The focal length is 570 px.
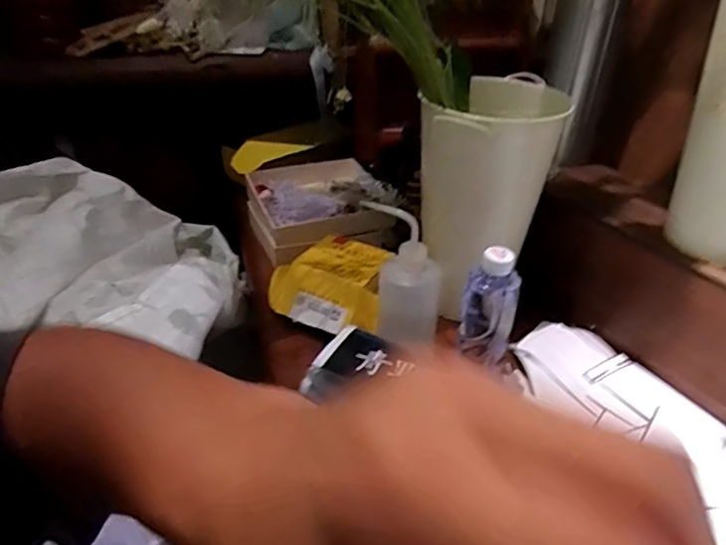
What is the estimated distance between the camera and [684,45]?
2.501 ft

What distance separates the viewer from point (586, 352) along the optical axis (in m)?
0.71

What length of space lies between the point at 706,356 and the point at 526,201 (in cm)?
26.5

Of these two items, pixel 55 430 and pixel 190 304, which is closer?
pixel 55 430

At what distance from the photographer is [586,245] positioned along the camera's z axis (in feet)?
2.36

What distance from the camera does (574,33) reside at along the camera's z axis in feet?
2.58

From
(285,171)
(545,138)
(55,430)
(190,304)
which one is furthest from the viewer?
(285,171)

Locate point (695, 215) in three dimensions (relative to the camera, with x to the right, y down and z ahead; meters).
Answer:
(0.360, -0.062, 0.614)

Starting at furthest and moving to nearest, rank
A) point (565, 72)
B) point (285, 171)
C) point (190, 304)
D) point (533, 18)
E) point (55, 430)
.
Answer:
point (533, 18), point (285, 171), point (565, 72), point (190, 304), point (55, 430)

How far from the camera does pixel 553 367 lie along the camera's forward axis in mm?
678

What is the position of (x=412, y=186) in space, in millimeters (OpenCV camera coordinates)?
(78, -136, 895)

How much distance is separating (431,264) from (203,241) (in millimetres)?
524

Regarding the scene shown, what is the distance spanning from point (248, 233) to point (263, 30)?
34.5 centimetres

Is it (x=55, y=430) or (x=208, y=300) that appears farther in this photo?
(x=208, y=300)

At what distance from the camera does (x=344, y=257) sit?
779mm

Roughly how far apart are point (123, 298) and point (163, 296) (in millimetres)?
56

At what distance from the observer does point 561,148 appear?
33.13 inches

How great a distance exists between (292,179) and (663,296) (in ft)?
1.96

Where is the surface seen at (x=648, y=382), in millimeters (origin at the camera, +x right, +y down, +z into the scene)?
(344, 132, 682)

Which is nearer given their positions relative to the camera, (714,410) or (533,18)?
(714,410)

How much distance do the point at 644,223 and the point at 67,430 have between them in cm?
67.7

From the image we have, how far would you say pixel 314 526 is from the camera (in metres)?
0.12

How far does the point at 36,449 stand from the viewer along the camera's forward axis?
254 mm
